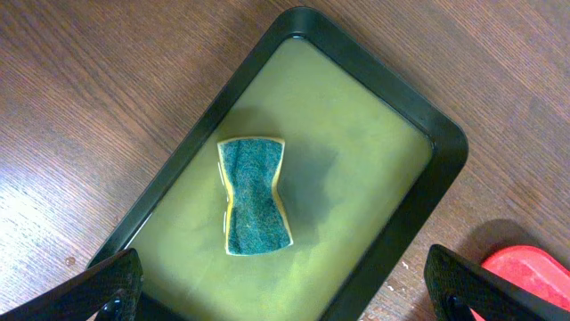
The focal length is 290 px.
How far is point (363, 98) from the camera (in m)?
0.264
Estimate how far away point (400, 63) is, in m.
0.272
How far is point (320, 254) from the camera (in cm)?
25.8
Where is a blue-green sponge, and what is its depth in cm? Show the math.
Pixel: (256, 226)
Edge pixels: (250, 137), (259, 253)
Size in pixels = sqrt((259 - 250)^2 + (253 - 137)^2) = 116 px
True size ≈ 9.0 cm
Depth = focal length * true size / size in pixels = 290 * 9.0 / 116 = 22.5 cm
